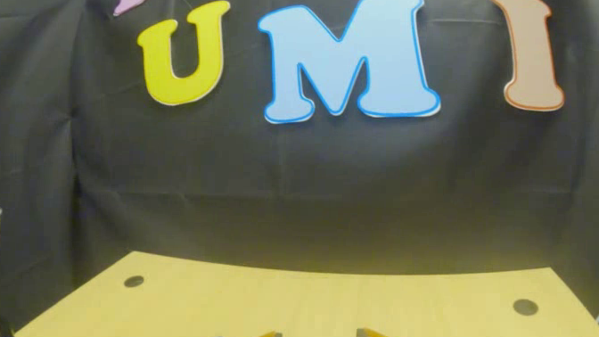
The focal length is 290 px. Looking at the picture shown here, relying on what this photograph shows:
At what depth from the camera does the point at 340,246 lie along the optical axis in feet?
1.889

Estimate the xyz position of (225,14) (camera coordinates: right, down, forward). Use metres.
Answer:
(-0.186, -0.439, 0.601)

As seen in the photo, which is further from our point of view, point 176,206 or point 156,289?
point 176,206

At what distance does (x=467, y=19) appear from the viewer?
420mm

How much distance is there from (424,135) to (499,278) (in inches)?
14.77

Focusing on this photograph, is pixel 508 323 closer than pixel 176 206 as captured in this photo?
Yes

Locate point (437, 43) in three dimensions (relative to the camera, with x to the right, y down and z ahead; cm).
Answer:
(25.0, -28.0, 45.2)

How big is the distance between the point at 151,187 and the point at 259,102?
402 mm

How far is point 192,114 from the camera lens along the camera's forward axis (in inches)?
25.51

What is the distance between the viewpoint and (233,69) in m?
0.602

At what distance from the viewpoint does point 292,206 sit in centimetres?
59.6

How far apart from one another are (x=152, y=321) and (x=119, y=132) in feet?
1.986

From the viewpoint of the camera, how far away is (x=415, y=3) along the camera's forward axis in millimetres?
450

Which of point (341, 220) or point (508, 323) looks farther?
point (341, 220)

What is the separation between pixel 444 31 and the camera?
0.442m

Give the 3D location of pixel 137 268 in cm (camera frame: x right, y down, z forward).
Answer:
(-42.6, 27.5, 61.6)

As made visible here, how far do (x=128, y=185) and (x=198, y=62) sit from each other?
0.442m

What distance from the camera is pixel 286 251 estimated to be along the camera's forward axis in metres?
0.618

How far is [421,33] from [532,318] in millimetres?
626

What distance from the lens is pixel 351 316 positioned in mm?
423

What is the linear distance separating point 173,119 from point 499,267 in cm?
85.4

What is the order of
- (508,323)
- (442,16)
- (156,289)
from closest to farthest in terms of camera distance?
1. (508,323)
2. (442,16)
3. (156,289)

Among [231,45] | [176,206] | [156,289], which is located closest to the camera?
[156,289]
